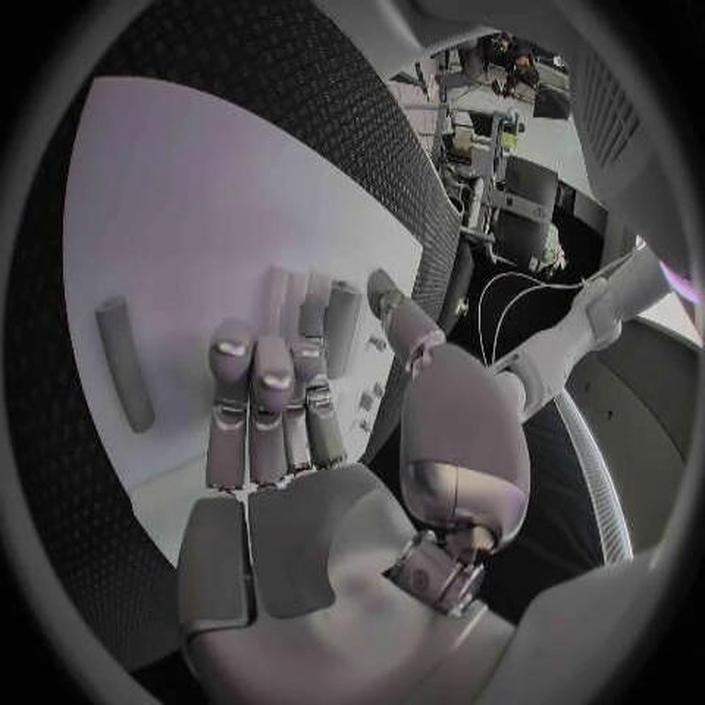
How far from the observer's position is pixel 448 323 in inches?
53.81

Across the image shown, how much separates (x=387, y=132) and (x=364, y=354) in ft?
0.657

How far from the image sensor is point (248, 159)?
74 mm

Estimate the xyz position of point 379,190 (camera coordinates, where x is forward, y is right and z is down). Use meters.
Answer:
(0.165, 0.032, -0.125)

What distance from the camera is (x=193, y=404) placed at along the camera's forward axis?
0.094 metres

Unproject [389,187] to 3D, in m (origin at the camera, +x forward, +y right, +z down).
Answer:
(0.176, 0.045, -0.138)

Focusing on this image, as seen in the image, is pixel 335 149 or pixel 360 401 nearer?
pixel 335 149

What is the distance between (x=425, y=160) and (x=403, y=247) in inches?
4.66

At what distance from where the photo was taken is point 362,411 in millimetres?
313

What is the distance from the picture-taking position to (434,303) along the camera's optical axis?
1.640 feet

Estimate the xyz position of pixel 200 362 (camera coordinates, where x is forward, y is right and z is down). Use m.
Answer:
(0.091, -0.081, 0.005)

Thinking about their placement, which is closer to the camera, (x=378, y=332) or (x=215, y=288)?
(x=215, y=288)

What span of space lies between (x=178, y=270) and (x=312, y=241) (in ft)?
0.278

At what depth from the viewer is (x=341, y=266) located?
0.519ft

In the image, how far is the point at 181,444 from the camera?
92mm

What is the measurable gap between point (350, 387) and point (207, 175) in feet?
0.721

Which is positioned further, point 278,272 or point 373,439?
point 373,439

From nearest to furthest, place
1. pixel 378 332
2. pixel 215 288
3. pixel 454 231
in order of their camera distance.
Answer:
pixel 215 288 < pixel 378 332 < pixel 454 231

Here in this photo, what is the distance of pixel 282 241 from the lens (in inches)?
4.28

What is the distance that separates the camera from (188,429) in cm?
9.5

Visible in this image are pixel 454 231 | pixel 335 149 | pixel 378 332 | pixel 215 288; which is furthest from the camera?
pixel 454 231

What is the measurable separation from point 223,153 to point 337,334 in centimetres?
11.2
